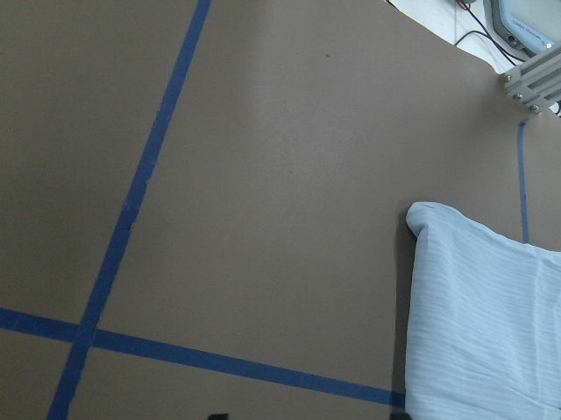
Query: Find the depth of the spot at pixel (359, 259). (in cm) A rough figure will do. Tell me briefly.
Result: Somewhere near 33 cm.
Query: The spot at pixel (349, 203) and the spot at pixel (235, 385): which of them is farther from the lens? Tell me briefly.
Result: I think the spot at pixel (349, 203).
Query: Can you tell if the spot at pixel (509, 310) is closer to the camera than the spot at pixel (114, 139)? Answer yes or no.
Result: No.
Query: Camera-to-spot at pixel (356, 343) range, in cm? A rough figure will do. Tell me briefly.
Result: Its depth is about 31 cm.
